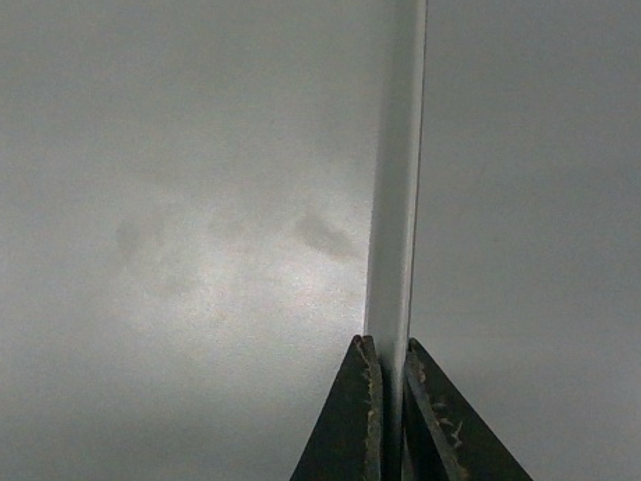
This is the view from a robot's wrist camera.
what depth is the surface at (x=427, y=473) at
Report lengths in cm.
7.5
Distance from camera: which is greater, the surface at (x=32, y=159) or the surface at (x=407, y=188)?
surface at (x=32, y=159)
How much distance separates the camera from the surface at (x=467, y=425)? Report lengths in cm.
7.5
i need the depth for the surface at (x=36, y=138)
Report lengths in cm.
13.9
